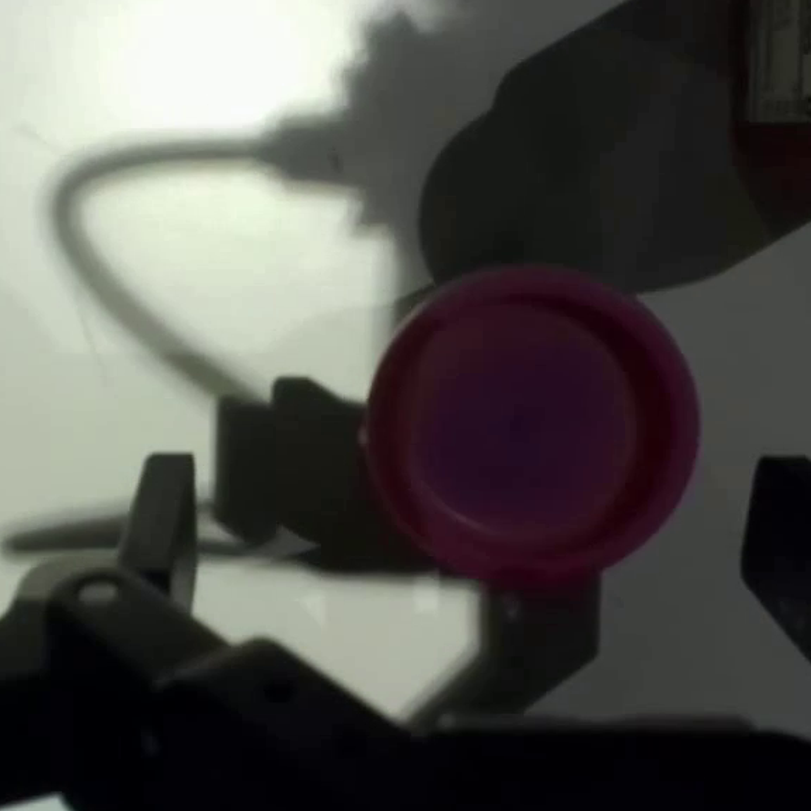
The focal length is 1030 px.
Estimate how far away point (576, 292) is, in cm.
15.3
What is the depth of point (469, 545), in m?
0.163
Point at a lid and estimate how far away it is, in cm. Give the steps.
Position in the image: (535, 421)
Edges: (383, 362), (679, 497)
Apparent span = sqrt((679 - 383)**2 + (497 - 362)**2) = 325 px
True span ~ 5.0 cm
Depth = focal length * true span / apparent span = 1030 * 5.0 / 325 = 15.8 cm
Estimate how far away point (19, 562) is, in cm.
23.7
